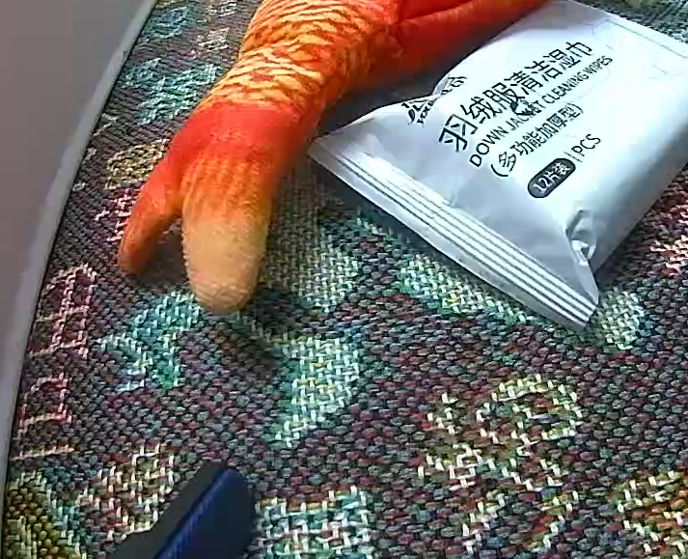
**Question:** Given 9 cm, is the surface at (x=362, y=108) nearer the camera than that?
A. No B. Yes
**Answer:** A

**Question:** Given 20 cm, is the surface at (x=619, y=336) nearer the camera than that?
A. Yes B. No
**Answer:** A

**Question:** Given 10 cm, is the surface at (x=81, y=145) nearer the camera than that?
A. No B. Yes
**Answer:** A

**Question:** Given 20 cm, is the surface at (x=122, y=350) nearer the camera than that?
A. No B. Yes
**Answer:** B

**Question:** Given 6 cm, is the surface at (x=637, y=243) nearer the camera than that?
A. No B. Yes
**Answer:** A

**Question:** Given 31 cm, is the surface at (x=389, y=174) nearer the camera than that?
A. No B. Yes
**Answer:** B

